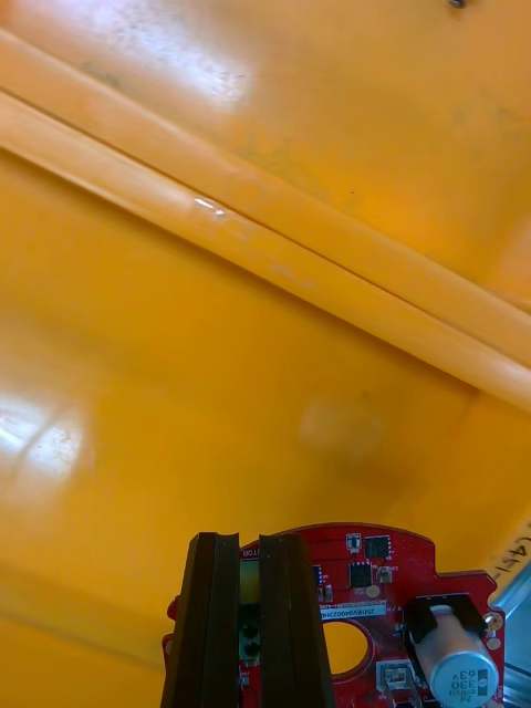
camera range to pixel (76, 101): 127mm
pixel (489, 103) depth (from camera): 185mm
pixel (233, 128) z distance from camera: 188mm
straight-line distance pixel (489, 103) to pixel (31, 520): 316mm
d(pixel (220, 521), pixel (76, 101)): 217mm
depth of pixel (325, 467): 240mm
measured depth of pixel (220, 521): 251mm
